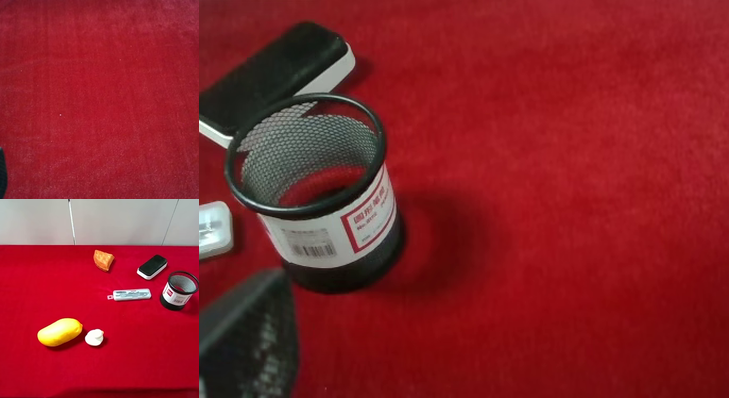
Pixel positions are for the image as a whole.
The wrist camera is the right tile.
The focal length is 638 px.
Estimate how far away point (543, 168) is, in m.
0.469
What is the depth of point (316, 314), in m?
0.399
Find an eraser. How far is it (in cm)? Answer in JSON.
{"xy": [269, 79], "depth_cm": 49.7}
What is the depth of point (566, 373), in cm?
36.9
